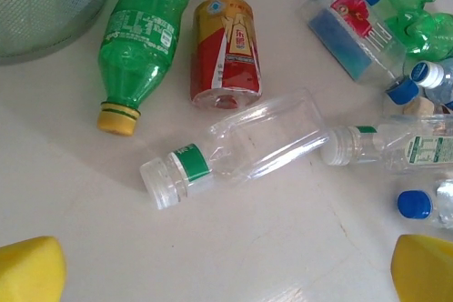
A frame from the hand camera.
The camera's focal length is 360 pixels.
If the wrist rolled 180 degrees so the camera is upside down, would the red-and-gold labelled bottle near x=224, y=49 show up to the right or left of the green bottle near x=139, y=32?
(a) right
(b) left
(b) left
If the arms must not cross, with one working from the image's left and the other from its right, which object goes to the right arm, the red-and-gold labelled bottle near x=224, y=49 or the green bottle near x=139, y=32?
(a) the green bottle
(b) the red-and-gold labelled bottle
(b) the red-and-gold labelled bottle
